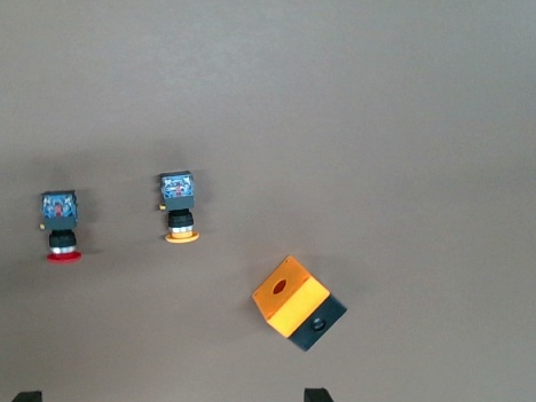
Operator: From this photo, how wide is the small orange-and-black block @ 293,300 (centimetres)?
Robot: 9.3cm
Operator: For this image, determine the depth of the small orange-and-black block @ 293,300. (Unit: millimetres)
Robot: 494mm
